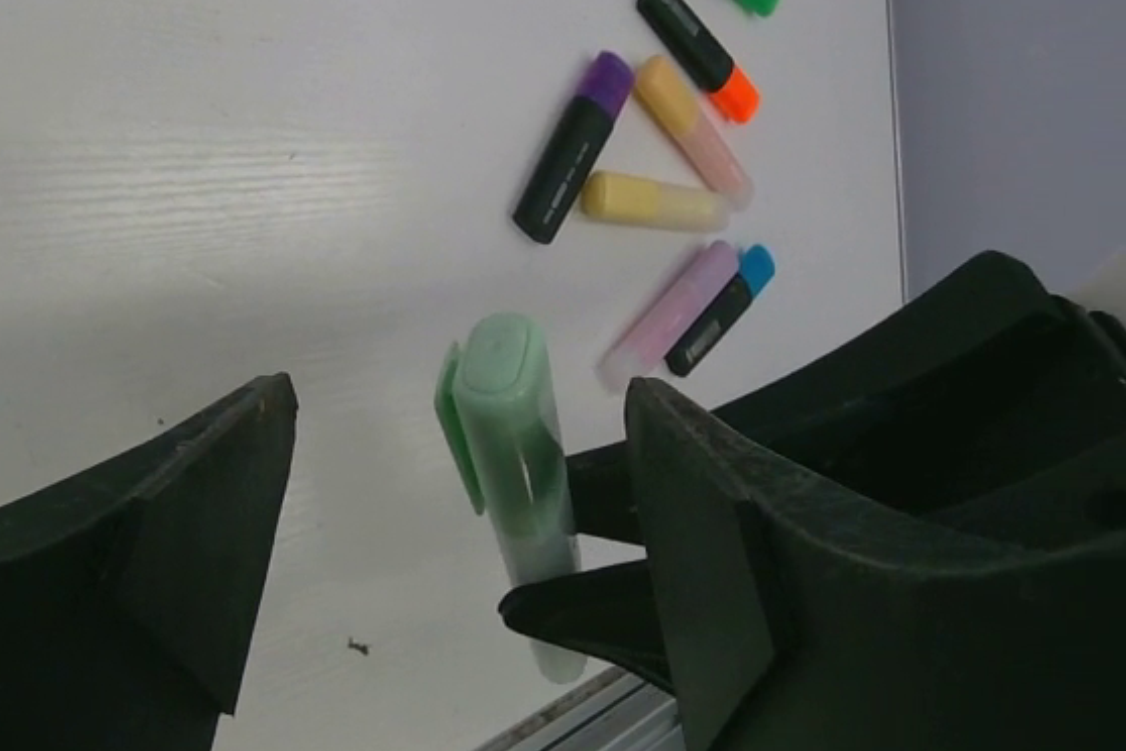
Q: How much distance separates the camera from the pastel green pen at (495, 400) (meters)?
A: Approx. 0.128 meters.
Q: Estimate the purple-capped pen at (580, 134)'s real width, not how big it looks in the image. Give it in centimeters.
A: Approx. 2.5 centimeters.
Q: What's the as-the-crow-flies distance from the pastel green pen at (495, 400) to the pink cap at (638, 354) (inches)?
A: Approx. 11.9 inches.
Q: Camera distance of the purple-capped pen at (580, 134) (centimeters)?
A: Approx. 38.4 centimeters.
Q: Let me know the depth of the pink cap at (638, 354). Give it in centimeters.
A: Approx. 42.0 centimeters.
